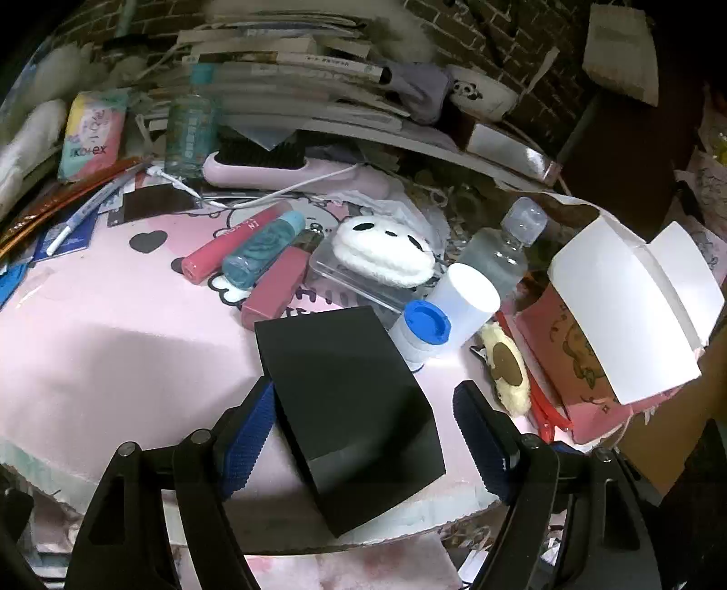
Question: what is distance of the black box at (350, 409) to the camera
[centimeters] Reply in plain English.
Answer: The z-distance from the camera to the black box at (350, 409) is 11.3 cm.

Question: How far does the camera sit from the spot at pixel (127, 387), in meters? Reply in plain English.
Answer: In this image, the depth of the spot at pixel (127, 387) is roughly 0.092 m.

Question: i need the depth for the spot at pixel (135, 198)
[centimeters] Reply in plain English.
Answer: In this image, the depth of the spot at pixel (135, 198) is roughly 16.4 cm.

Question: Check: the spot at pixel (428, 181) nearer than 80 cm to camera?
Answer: yep

